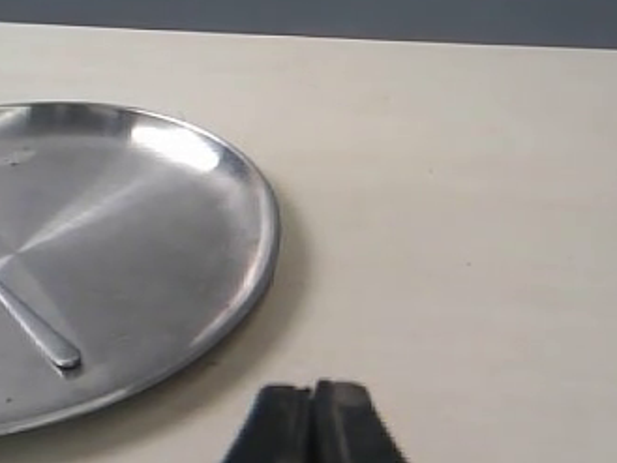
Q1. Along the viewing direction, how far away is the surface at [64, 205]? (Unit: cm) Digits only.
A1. 48.3

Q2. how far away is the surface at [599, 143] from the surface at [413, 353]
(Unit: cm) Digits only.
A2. 22.3

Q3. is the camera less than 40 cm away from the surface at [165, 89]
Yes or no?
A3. No.

